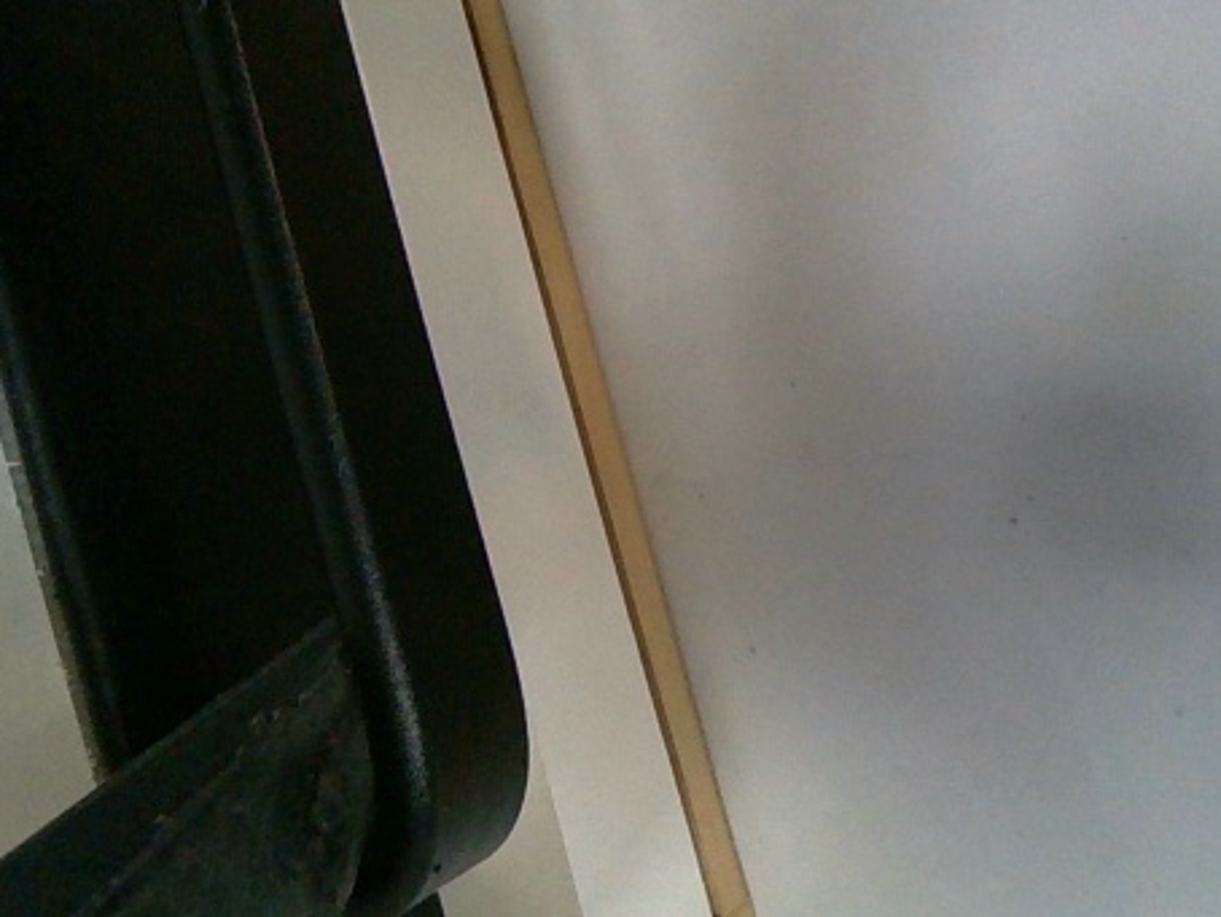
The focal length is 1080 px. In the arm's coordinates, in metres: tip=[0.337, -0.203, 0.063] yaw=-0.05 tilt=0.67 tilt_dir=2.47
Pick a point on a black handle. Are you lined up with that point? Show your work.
Black handle: pixel (248, 305)
Spot straight below the gripper: (1142, 462)
Gap right in the image ≈ -0.042 m
Gap up in the image ≈ 0.031 m
Image right, in the arm's axes = (cos(yaw), sin(yaw)) = (cos(-0.05), sin(-0.05)) = (0.999, -0.050)
Image up, in the arm's axes = (-sin(yaw), cos(yaw)) = (0.050, 0.999)
Move = gap right × image right + gap up × image up = -0.042 × (0.999, -0.050) + 0.031 × (0.050, 0.999) = (-0.040, 0.033) m
New position = tip + move = (0.337, -0.203) + (-0.040, 0.033) = (0.297, -0.170) m
Distance to move = √((-0.040)² + 0.033²) = 0.052 m
Lined up (within 0.02 m)? 0.052 ≥ 0.02, so no
